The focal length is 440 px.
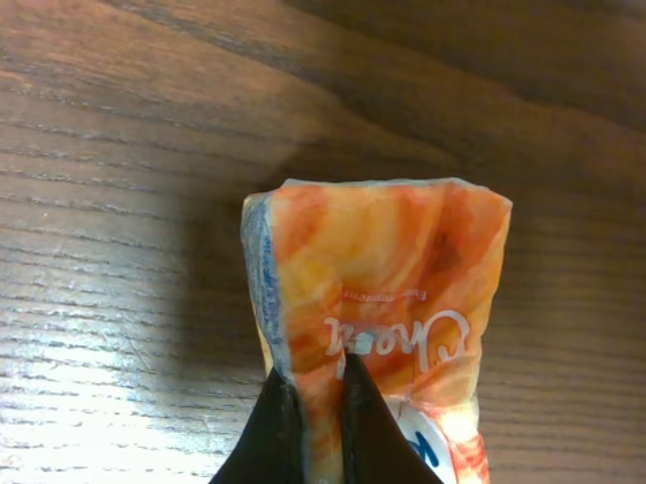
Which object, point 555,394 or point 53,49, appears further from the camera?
point 555,394

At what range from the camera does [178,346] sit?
104 millimetres

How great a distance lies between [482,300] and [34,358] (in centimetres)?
10.4

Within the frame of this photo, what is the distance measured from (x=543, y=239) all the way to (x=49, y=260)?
12.4 cm

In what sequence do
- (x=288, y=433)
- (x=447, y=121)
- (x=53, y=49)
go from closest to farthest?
(x=288, y=433) < (x=53, y=49) < (x=447, y=121)

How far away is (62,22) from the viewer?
9.0cm

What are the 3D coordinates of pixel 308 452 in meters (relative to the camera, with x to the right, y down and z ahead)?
(-0.003, 0.039, 0.081)

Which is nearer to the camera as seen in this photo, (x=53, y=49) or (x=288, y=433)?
(x=288, y=433)

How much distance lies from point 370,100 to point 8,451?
119mm

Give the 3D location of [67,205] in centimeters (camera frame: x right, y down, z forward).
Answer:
(-5.8, -0.8, 9.6)

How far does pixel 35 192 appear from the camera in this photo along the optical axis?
93mm

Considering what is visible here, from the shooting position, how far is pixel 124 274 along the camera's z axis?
99 millimetres

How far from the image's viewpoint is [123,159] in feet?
0.315

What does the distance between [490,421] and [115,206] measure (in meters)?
0.114

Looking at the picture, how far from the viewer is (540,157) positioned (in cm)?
11.8

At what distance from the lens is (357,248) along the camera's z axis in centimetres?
9.1

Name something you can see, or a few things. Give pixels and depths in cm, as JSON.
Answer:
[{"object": "orange packet", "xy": [381, 269], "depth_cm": 9.4}, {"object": "table", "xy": [37, 202], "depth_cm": 9.4}]

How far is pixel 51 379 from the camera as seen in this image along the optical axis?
0.098m
